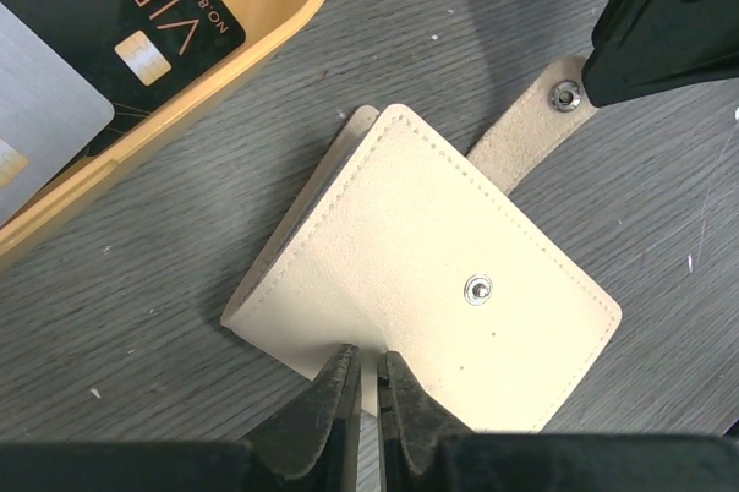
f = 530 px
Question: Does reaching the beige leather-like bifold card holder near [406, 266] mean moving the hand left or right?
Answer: Right.

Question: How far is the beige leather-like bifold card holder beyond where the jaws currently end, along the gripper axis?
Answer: Around 1.6 cm.

